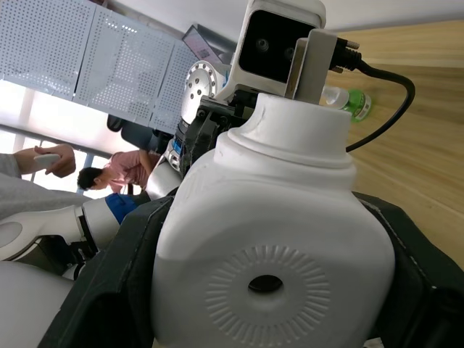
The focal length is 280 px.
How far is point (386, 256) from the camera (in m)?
0.065
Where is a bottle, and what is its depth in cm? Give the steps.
Location: (272, 259)
Edges: (165, 220), (377, 220)
Size in pixels = 377 - 165 = 212 px
Real size ≈ 5.0 cm
Distance = focal length · real size / size in pixels = 280 · 5.0 / 212 = 6.6 cm
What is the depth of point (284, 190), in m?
0.063
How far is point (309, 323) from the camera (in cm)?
7.1
